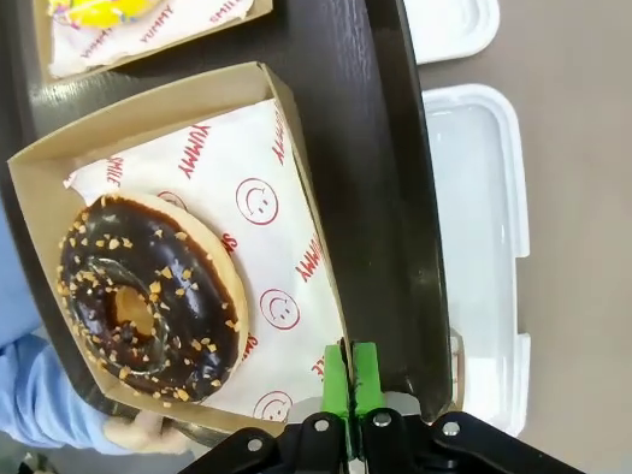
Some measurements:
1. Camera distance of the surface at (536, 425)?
About 51.4 centimeters.
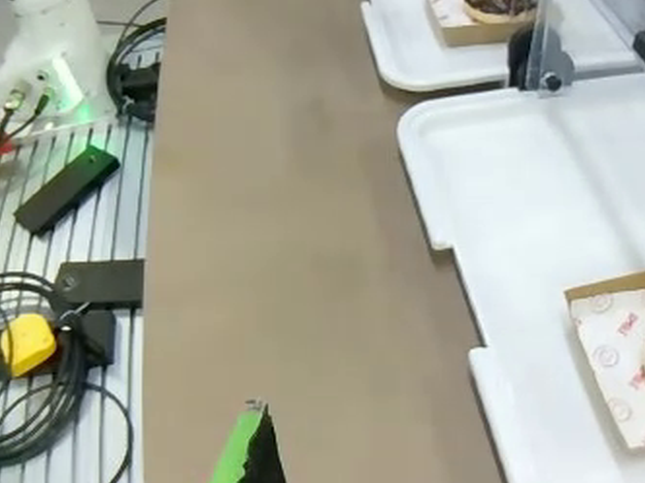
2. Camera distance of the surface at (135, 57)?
About 105.1 centimeters.
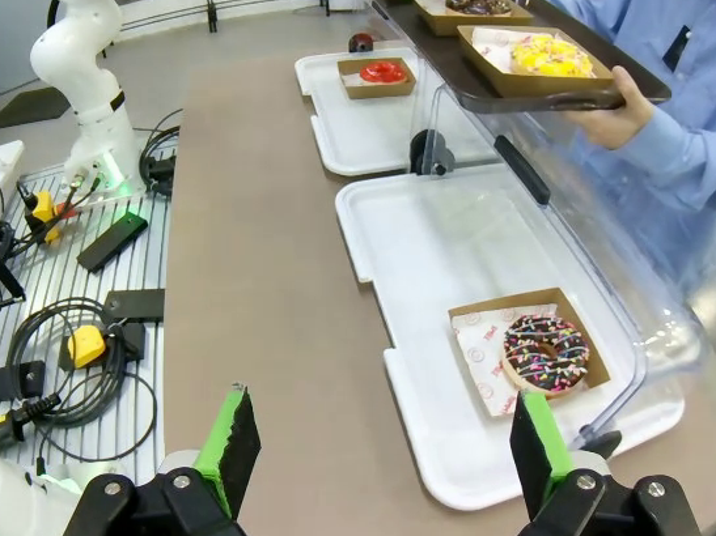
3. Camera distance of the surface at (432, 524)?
About 37.9 centimeters.
